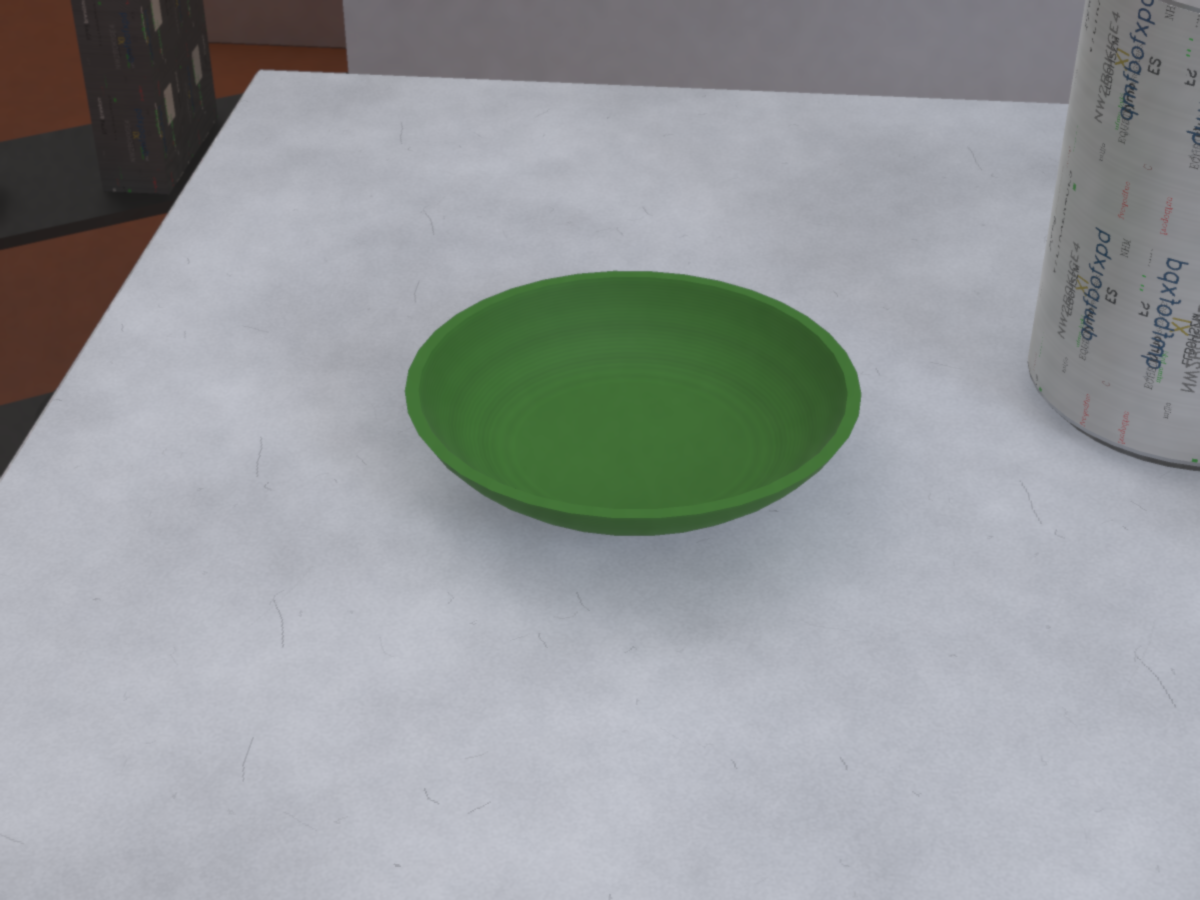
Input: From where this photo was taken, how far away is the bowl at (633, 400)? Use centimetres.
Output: Its depth is about 42.1cm.
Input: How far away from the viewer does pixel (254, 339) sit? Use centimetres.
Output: 45.1cm or so.
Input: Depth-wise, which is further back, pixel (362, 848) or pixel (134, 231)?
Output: My answer is pixel (134, 231).
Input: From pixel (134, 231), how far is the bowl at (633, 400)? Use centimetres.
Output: About 193.5cm.
